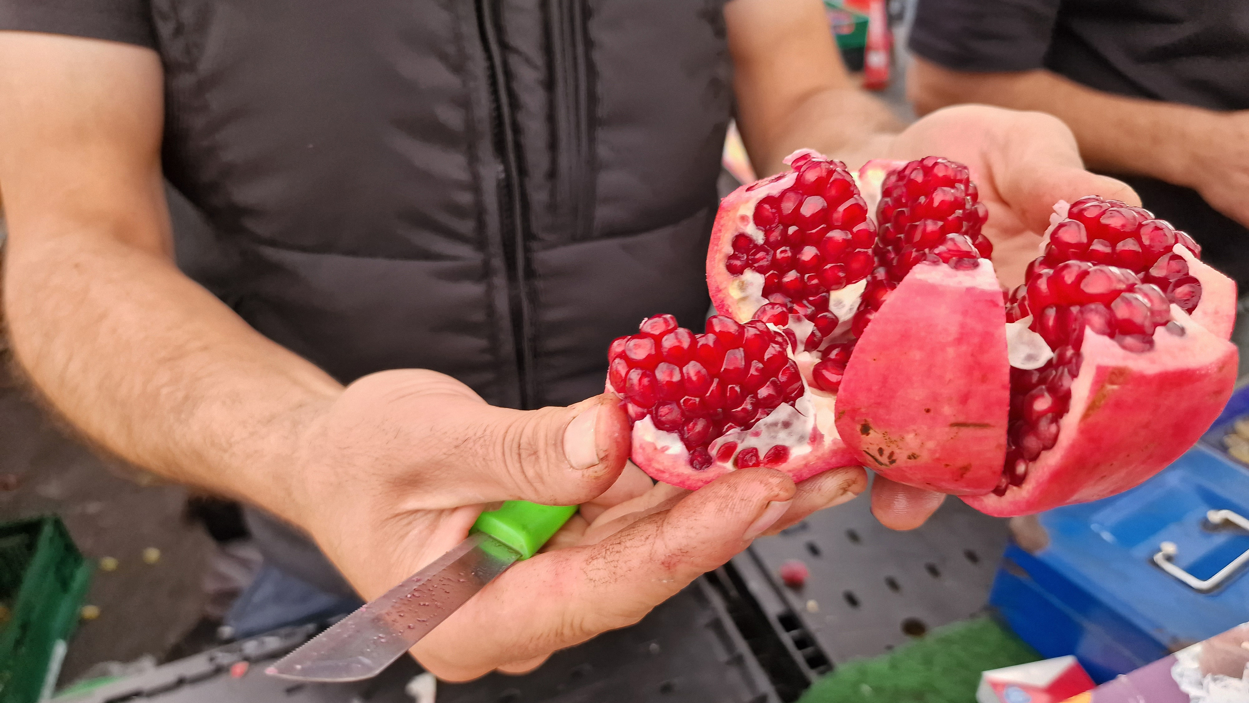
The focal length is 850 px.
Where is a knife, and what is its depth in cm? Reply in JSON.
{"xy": [425, 596], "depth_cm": 24.5}
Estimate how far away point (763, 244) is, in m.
0.35
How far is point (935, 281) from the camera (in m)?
0.25
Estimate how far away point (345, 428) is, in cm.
29.6
